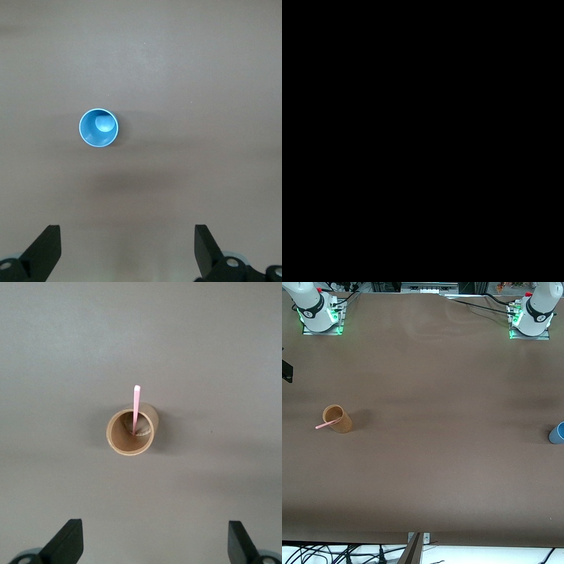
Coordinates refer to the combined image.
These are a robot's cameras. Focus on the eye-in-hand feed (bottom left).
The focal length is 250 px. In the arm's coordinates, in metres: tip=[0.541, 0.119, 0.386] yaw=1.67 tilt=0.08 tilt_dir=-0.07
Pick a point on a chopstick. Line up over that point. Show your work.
Chopstick: at (136, 409)
Where the gripper would land: (170, 428)
Gap right in the image ≈ -0.053 m
Gap up in the image ≈ 0.055 m
Image right, in the arm's axes = (cos(yaw), sin(yaw)) = (cos(1.67), sin(1.67)) = (-0.099, 0.995)
Image up, in the arm's axes = (-sin(yaw), cos(yaw)) = (-0.995, -0.099)
Move = gap right * image right + gap up * image up = -0.053 * (-0.099, 0.995) + 0.055 * (-0.995, -0.099) = (-0.049, -0.058) m
Goal = tip + move = (0.541, 0.119) + (-0.049, -0.058) = (0.492, 0.061) m
Distance to move = sqrt((-0.049)^2 + (-0.058)^2) = 0.076 m
Lined up already (within 0.02 m)? 0.076 >= 0.02, so no
